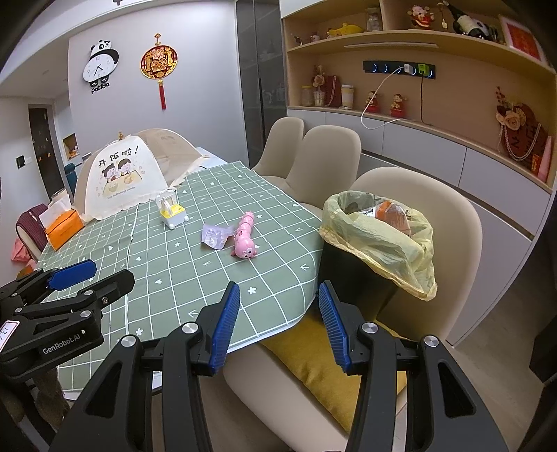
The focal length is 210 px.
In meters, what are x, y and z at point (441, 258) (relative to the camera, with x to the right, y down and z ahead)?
(0.360, 0.054, 0.375)

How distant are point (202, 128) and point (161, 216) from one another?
186.1cm

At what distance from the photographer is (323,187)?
1.114m

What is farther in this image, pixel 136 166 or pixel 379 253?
pixel 136 166

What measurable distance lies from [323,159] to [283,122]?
0.582m

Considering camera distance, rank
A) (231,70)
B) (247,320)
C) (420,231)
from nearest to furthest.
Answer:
(247,320), (420,231), (231,70)

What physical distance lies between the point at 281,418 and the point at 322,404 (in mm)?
112

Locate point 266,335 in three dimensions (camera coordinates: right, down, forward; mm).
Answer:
(-18, 139, 272)

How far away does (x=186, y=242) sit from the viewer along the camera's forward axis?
441 millimetres

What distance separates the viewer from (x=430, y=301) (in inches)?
15.62

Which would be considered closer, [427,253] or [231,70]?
[427,253]

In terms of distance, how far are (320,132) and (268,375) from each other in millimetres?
1105

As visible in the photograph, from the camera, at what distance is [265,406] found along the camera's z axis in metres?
0.422

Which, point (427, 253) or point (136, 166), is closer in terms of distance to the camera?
point (427, 253)

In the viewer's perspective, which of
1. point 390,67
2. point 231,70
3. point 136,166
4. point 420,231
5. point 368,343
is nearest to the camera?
point 368,343

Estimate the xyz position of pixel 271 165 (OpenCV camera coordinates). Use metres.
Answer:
(-0.055, -0.516, 1.575)

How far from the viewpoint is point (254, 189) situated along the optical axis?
640 millimetres

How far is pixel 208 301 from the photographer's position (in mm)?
314

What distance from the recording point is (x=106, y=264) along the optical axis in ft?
1.260

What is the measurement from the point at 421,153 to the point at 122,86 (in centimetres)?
242.1

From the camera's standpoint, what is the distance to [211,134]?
203.7cm

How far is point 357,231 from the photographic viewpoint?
320 millimetres

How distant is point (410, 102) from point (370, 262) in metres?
1.142
